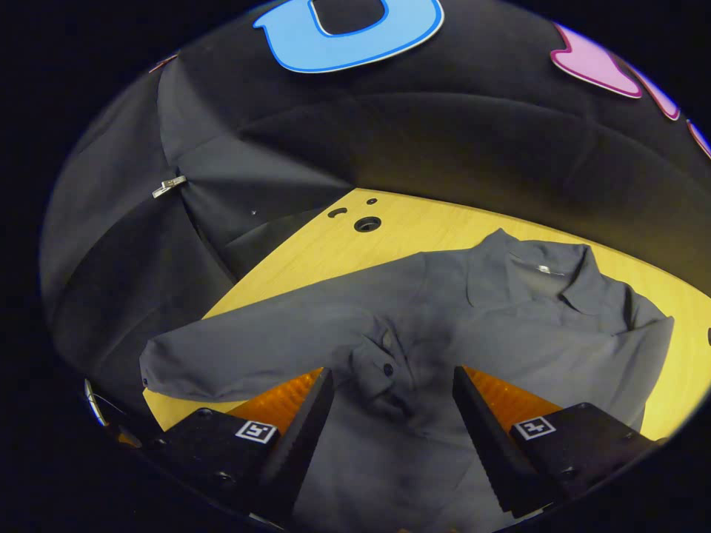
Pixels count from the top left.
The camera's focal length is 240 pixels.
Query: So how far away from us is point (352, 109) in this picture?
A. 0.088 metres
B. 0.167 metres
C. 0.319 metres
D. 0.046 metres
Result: C. 0.319 metres
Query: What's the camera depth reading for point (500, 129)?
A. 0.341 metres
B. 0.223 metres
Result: B. 0.223 metres
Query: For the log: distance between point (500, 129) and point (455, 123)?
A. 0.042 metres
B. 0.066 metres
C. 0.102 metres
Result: B. 0.066 metres
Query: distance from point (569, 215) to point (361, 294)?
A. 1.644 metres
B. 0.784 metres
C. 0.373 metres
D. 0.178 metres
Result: C. 0.373 metres
